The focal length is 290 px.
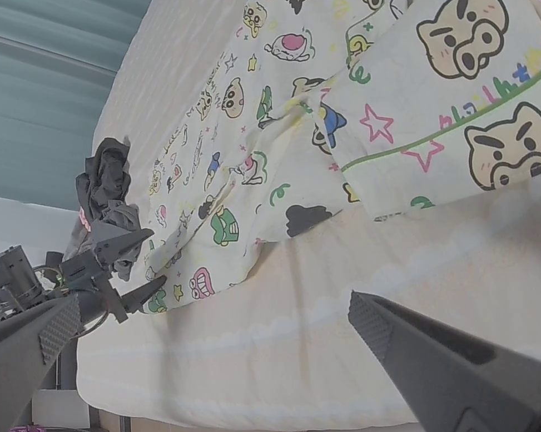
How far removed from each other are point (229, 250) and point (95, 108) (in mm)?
1859

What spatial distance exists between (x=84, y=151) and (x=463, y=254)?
2.333 meters

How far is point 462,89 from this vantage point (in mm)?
127

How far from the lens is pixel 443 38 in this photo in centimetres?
12.0

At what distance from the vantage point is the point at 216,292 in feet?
1.067

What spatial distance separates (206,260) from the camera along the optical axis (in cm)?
33.8

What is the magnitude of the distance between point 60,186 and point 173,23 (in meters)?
2.127

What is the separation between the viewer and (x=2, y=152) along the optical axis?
155.3cm

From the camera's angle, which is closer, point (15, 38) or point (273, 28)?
point (273, 28)

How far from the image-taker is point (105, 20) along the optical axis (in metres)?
1.178

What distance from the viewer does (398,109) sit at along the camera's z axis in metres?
0.161

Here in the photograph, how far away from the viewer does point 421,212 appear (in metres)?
0.180

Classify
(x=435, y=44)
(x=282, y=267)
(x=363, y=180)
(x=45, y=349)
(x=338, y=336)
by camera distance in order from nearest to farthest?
1. (x=45, y=349)
2. (x=435, y=44)
3. (x=363, y=180)
4. (x=338, y=336)
5. (x=282, y=267)

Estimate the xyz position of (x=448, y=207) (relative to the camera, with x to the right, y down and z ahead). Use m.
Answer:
(0.108, -0.001, 0.168)

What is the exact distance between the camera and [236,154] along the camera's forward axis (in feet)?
1.001

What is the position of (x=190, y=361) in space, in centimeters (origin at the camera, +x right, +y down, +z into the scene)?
(-9.5, 19.2, 35.5)

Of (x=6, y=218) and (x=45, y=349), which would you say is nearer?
(x=45, y=349)

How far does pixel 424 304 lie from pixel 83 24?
1830mm

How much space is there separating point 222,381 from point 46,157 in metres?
2.290

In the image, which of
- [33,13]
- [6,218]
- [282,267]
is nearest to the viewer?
[282,267]

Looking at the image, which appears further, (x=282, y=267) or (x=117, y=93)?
(x=117, y=93)

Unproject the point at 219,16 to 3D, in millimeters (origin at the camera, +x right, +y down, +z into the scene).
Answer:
(-77, -347, 423)

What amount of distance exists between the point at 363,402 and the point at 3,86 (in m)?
2.167
